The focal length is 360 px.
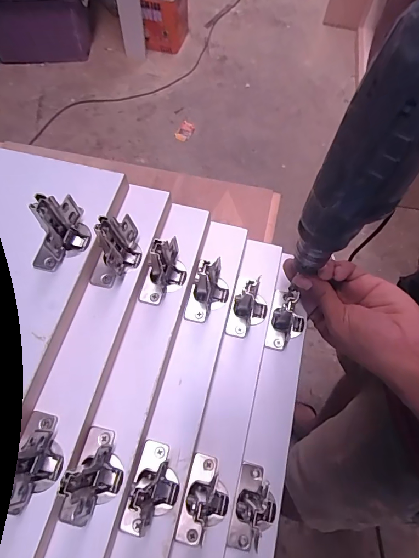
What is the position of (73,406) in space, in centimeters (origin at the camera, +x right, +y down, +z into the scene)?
(-10.4, 9.8, 27.3)

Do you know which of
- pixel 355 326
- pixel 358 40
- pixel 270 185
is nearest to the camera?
pixel 355 326

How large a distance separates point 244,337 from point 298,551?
97.0 centimetres

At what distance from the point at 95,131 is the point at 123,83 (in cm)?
36.1

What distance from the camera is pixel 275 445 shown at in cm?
32.9

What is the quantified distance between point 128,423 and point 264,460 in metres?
0.131

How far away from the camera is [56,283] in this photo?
29.5 cm

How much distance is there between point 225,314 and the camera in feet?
1.131

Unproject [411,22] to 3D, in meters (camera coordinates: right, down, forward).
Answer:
(0.097, -0.123, 0.171)

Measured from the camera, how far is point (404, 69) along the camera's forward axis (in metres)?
0.179

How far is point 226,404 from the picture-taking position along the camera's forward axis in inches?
13.19

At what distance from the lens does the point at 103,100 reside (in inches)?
70.31

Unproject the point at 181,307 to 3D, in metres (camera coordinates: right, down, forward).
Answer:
(-0.025, 0.026, 0.327)

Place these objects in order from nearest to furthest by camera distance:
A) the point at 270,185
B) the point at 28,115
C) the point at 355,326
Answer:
the point at 355,326, the point at 270,185, the point at 28,115

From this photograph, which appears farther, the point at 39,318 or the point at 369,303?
the point at 369,303

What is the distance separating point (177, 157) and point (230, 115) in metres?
0.358

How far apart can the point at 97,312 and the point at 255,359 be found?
0.519 ft

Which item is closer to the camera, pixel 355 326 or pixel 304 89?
pixel 355 326

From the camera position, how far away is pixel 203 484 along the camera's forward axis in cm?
29.7

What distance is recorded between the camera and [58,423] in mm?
268

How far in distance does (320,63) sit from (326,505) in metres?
2.052

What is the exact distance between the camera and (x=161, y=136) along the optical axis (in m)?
1.693

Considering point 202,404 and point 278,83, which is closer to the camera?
point 202,404
